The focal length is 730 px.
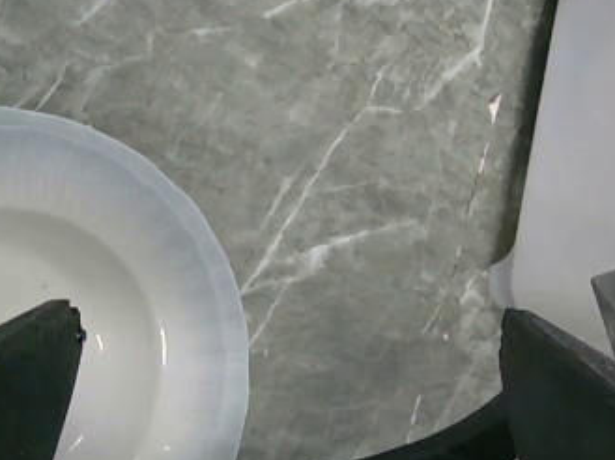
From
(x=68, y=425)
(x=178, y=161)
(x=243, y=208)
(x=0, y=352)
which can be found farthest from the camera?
(x=243, y=208)

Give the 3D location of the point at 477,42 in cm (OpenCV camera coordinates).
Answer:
(11.6, -12.7, 49.5)

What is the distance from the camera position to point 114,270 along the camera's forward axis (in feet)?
0.962

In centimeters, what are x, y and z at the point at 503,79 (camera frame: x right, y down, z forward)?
(13.8, -10.6, 51.4)

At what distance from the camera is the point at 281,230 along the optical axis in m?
0.389

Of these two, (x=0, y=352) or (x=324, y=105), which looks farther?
(x=324, y=105)

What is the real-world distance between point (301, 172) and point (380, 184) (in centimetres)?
6.0

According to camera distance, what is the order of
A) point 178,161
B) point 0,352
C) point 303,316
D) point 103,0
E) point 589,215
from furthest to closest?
1. point 589,215
2. point 303,316
3. point 178,161
4. point 103,0
5. point 0,352

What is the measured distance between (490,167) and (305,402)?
0.215 metres

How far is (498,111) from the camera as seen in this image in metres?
0.509

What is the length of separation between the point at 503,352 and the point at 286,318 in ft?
0.828

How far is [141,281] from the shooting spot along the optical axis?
0.971 ft

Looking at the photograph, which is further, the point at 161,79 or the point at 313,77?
the point at 313,77

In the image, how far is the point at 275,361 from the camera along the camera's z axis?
387 mm

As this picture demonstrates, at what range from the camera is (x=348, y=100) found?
42.0cm

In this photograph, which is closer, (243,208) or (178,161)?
(178,161)

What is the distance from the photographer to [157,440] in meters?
0.299

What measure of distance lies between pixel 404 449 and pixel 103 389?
12.5cm

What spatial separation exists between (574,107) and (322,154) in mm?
191

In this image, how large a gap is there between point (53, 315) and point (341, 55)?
1.018ft

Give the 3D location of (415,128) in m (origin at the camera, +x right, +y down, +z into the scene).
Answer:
(0.068, -0.063, 0.455)

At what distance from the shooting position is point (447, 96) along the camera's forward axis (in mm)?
475

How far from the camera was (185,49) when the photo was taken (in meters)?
0.353
